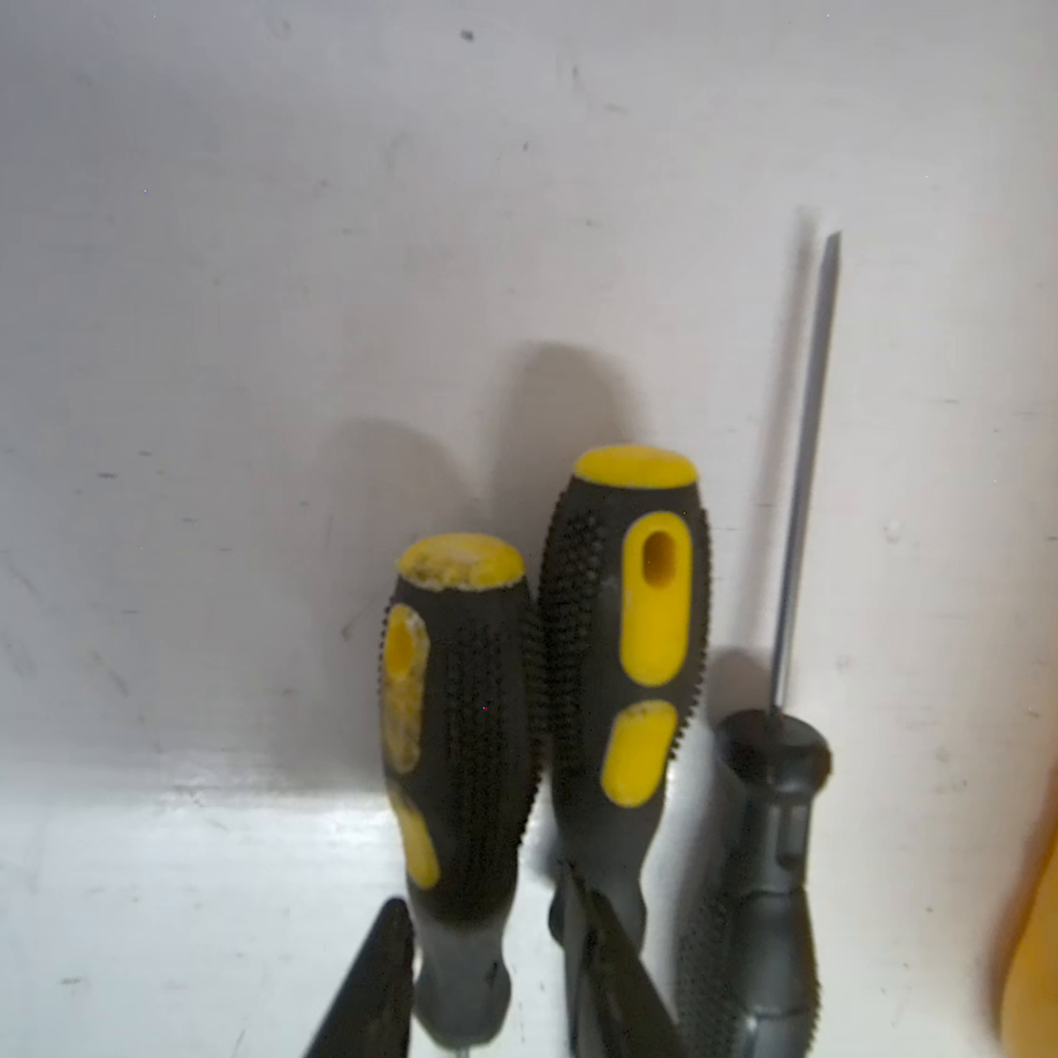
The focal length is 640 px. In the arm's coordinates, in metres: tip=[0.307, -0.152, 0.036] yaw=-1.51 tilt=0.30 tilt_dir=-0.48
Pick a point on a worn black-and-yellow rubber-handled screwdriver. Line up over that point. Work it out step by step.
Worn black-and-yellow rubber-handled screwdriver: at (457, 752)
Spot straight below the gripper: (488, 909)
Error right in the picture ≈ -0.004 m
Error up in the picture ≈ 0.026 m
Picture right, in the arm's axes = (cos(yaw), sin(yaw)) = (cos(-1.51), sin(-1.51)) = (0.061, -0.998)
Picture up, in the arm's axes = (-sin(yaw), cos(yaw)) = (0.998, 0.061)
Move = error right * picture right + error up * picture up = -0.004 * (0.061, -0.998) + 0.026 * (0.998, 0.061) = (0.026, 0.006) m
Target = tip + move = (0.307, -0.152) + (0.026, 0.006) = (0.333, -0.146) m
Length of the move = sqrt(0.026^2 + 0.006^2) = 0.027 m
Lined up before moving (within 0.02 m)? 0.027 >= 0.02, so no
